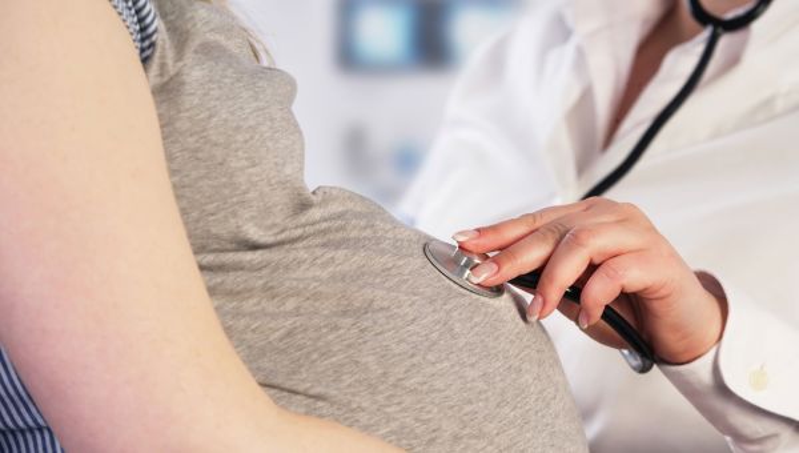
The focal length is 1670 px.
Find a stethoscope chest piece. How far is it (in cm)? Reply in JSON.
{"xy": [458, 267], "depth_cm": 80.4}
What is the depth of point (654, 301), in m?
0.86
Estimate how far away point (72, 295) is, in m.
0.64
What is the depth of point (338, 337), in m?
0.74
